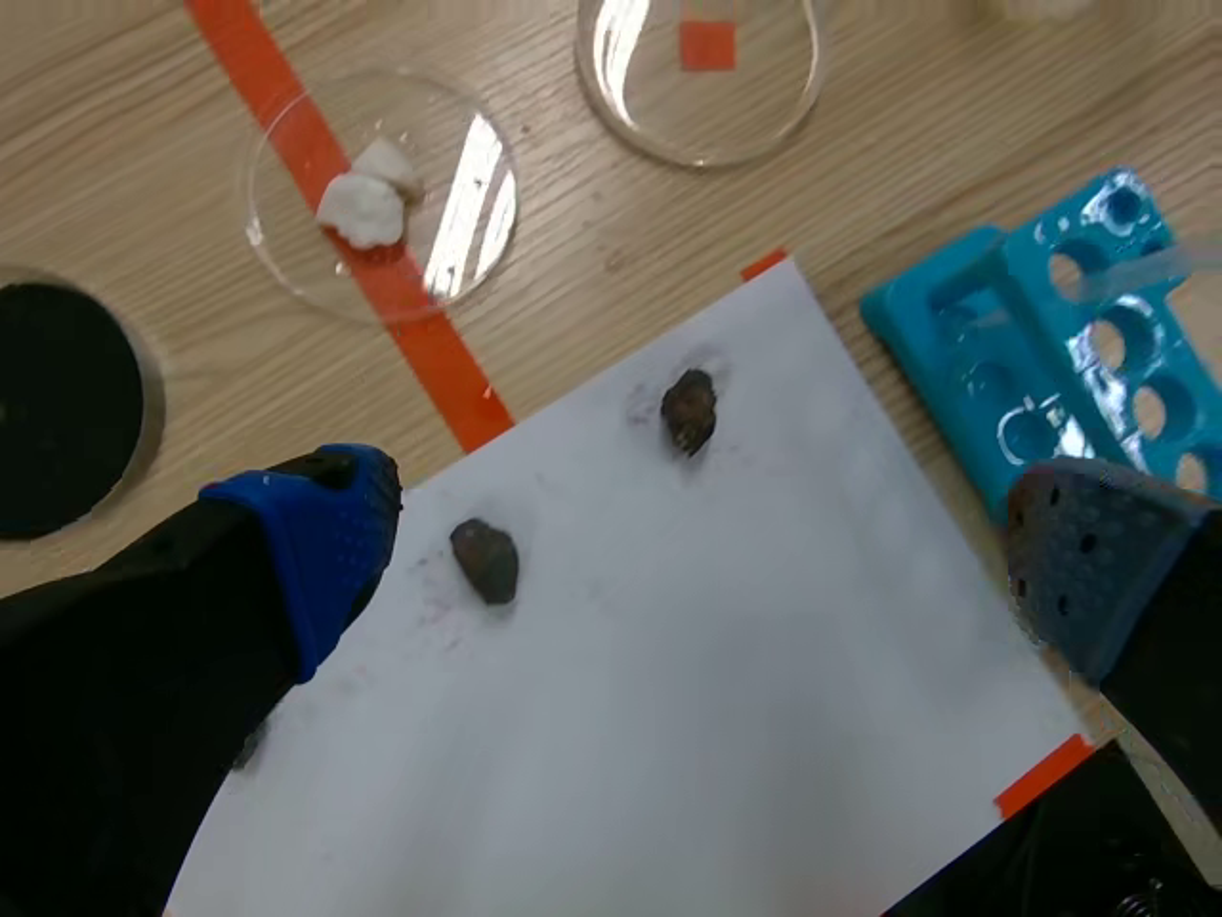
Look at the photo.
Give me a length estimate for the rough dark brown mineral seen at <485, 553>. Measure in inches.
approximately 1 in

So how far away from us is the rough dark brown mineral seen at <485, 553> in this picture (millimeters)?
approximately 237 mm

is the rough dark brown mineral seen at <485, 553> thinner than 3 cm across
yes

